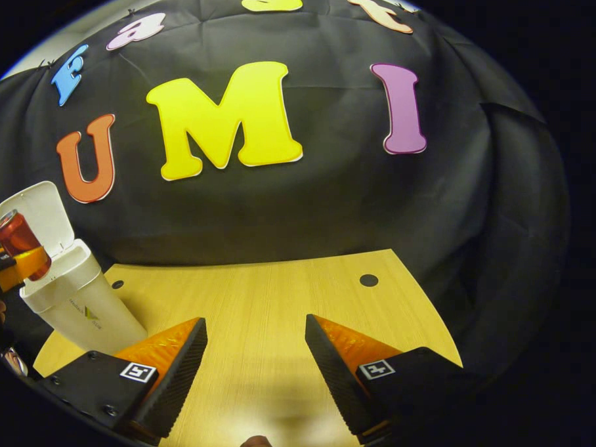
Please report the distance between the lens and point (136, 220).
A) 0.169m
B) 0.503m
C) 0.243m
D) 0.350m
B) 0.503m
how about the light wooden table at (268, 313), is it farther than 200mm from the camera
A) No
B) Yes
B) Yes
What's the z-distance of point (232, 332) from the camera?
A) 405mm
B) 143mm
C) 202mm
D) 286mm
A) 405mm
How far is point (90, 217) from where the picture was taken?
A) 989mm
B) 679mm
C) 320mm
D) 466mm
D) 466mm
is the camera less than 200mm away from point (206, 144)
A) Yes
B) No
B) No
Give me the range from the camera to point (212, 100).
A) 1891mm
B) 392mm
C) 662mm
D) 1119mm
B) 392mm
